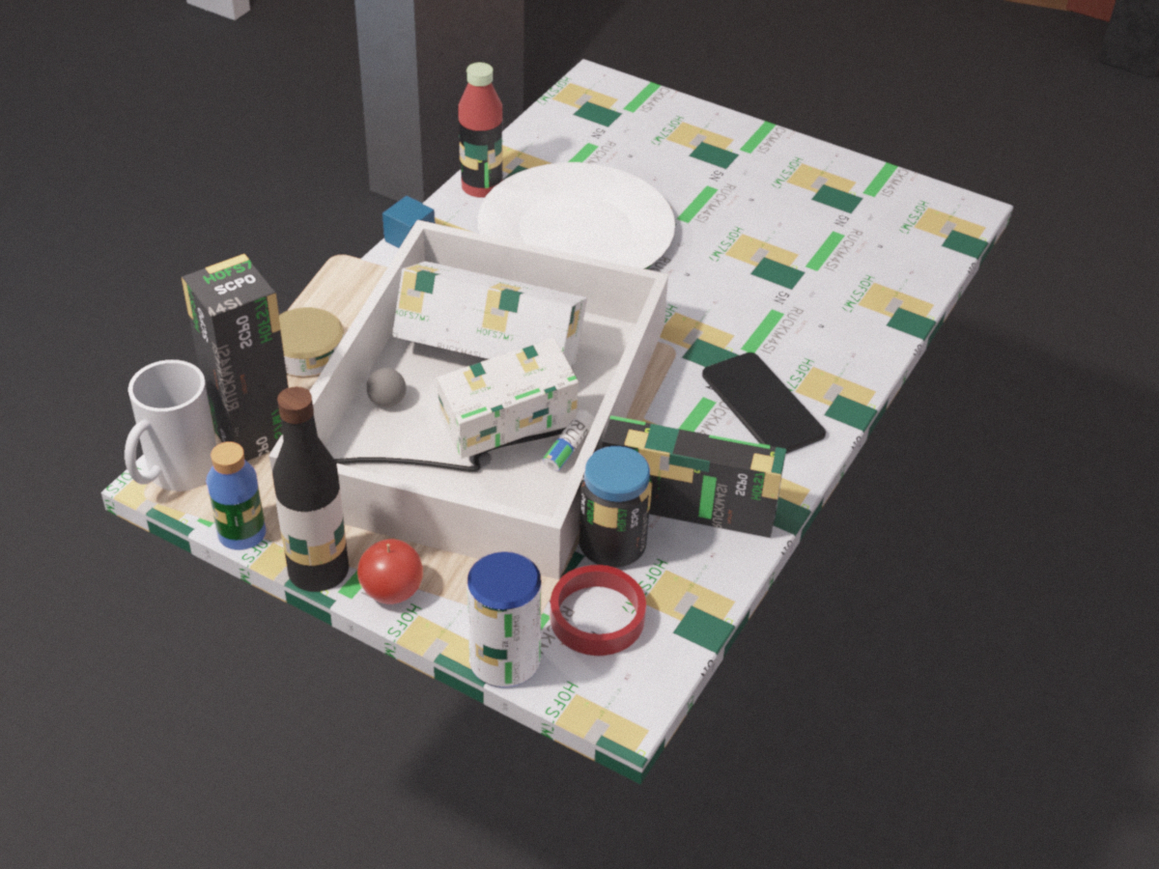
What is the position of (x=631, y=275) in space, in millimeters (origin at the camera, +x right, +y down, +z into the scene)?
(58, -178, 1780)

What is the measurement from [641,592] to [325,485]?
318mm

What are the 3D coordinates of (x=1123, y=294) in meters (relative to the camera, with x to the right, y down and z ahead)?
(1.066, -0.273, 3.115)

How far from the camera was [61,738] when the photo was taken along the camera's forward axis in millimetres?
2327

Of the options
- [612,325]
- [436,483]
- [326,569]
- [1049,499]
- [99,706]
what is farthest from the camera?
[1049,499]

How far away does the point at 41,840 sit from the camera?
220.8 cm

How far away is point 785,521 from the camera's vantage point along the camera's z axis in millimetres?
1621

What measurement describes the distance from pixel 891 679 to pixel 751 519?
3.123 ft

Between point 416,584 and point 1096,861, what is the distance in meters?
1.22

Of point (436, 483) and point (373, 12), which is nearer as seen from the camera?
point (436, 483)

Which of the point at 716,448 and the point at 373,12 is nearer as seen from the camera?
the point at 716,448

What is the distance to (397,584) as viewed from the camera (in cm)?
149.5

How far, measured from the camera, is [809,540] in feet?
8.66

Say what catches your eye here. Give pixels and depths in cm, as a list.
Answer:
- battery (568, 440): 165.4 cm

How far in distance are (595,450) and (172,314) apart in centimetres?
162.9

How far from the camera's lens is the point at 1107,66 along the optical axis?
3706 mm

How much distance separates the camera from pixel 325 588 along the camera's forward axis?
153.8cm

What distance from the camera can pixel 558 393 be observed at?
161.5cm
